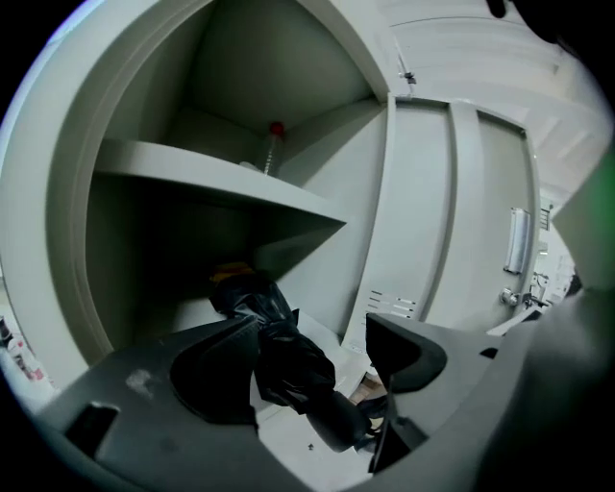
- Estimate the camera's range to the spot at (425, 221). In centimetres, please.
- 15.8 centimetres
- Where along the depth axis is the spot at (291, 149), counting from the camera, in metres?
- 0.333 metres
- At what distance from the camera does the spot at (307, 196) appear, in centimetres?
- 15.4 centimetres
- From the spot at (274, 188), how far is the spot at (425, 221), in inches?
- 7.3 inches
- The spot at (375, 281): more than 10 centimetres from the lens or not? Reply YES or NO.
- YES
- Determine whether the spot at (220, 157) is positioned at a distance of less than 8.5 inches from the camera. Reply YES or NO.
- NO
